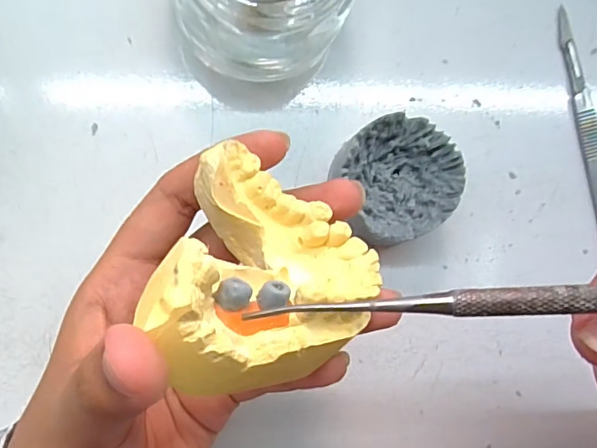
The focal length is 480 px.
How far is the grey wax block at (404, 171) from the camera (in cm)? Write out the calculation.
Opposite edges: (348, 220), (465, 167)
Physical size ~ 5.5 cm
Size in pixels = sqrt((465 - 348)**2 + (220 - 167)**2) = 128 px
Distance = focal length * physical size / size in pixels = 480 * 5.5 / 128 = 20.6 cm
